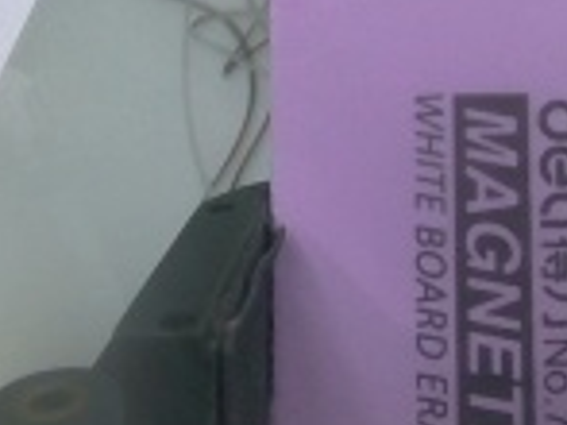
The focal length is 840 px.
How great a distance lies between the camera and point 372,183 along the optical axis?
0.287ft

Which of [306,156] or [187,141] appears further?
[187,141]

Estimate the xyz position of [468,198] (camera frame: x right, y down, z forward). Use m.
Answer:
(0.019, -0.001, 0.085)

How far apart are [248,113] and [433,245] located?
0.098 m

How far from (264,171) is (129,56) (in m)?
0.060

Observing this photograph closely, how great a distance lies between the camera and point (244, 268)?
0.081 meters

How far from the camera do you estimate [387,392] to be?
8.5 cm

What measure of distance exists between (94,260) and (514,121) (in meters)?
0.152

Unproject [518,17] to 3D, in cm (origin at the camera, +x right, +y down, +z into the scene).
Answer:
(2.5, -2.0, 8.5)

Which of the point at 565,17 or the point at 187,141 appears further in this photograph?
the point at 187,141

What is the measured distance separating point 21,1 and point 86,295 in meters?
0.322

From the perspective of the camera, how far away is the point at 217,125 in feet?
0.608

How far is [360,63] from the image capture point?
8.9 centimetres

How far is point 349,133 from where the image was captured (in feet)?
0.291

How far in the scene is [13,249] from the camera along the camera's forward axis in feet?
0.821

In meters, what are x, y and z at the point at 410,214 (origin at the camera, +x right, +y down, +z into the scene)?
(0.013, 0.000, 0.086)

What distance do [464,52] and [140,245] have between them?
130 millimetres

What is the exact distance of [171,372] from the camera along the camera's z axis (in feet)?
0.231

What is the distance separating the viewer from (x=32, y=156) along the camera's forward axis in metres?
0.246

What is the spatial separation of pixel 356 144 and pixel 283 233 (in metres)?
0.012
